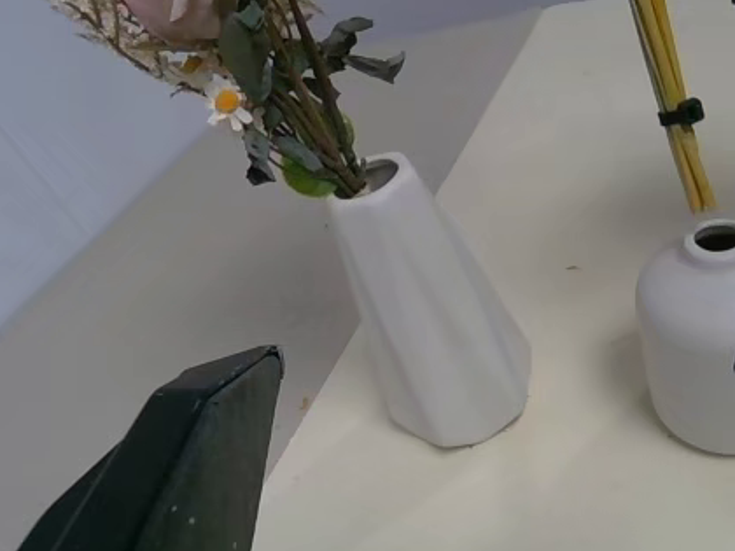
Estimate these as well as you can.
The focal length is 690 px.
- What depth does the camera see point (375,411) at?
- 39.5 centimetres.
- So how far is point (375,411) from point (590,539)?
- 14.9 centimetres.
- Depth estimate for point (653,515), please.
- 27.9 centimetres.
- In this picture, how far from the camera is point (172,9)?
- 22.7 centimetres.
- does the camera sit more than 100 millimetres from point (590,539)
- Yes.
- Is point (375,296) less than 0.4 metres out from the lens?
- Yes.
